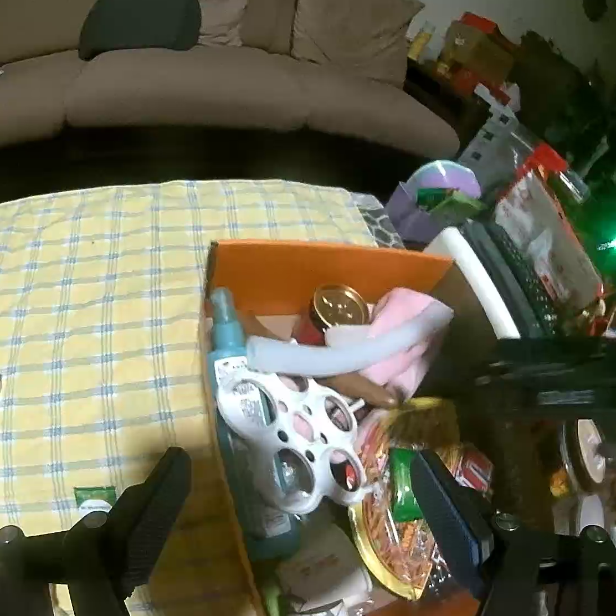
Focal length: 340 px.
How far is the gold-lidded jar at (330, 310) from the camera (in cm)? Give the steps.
Actual span ≈ 6.0 cm
Opposite edges: (295, 328), (360, 296)
Span in the image = √((360 - 295)² + (328 - 296)²) = 72 px
Distance from the camera = focal length × actual span / span in the image = 340 × 6.0 / 72 = 28.3 cm
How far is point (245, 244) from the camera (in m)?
0.228
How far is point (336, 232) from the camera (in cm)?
40.2
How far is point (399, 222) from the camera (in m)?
0.460
